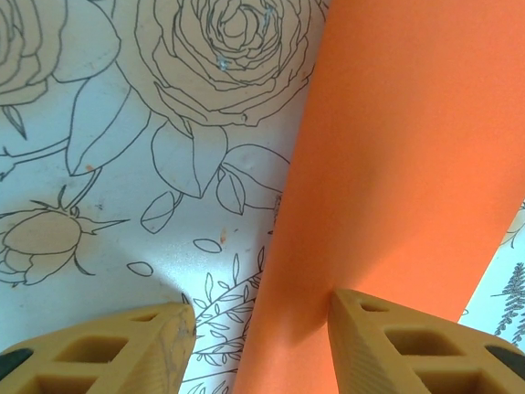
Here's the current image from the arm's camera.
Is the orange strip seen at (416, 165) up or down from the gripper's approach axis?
up
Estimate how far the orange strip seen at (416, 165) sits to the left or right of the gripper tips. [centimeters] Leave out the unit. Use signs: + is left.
-4.1
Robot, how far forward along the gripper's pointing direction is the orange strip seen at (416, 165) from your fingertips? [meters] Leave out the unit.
0.014
